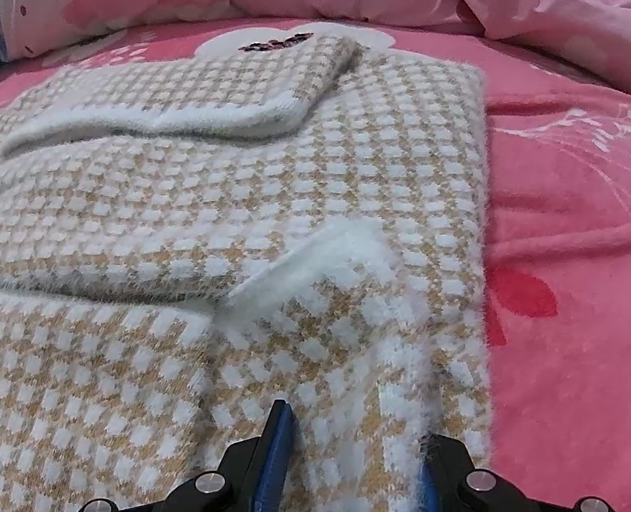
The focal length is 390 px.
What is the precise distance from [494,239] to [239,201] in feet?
0.41

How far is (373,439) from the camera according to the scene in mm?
88

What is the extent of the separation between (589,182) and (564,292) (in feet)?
0.32

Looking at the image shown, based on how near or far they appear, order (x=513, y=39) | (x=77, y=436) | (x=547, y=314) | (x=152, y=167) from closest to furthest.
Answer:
1. (x=77, y=436)
2. (x=547, y=314)
3. (x=152, y=167)
4. (x=513, y=39)

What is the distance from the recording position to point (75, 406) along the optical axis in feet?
0.38

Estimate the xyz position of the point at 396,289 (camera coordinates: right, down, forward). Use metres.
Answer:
(0.022, 0.009, 0.105)

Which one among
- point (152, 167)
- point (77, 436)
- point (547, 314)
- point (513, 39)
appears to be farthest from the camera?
point (513, 39)

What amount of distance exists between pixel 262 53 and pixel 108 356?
21.6 centimetres

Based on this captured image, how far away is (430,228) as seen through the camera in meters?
0.14

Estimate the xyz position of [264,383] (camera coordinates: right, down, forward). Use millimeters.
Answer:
(-17, 42, 123)

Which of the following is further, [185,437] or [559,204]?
[559,204]

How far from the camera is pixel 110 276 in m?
0.13

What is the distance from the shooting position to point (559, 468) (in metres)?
0.11

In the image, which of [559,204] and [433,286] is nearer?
[433,286]

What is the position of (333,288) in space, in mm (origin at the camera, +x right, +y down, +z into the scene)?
(5, 9, 112)

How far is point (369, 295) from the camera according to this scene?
10.7cm

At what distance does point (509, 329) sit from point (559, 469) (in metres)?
0.07

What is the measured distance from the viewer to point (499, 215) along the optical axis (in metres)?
0.19

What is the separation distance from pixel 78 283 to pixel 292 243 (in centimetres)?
8.8

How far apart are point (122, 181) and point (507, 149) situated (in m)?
0.22

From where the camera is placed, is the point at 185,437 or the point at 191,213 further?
the point at 191,213

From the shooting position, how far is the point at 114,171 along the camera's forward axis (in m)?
0.17

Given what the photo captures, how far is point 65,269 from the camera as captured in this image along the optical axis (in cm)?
13.3
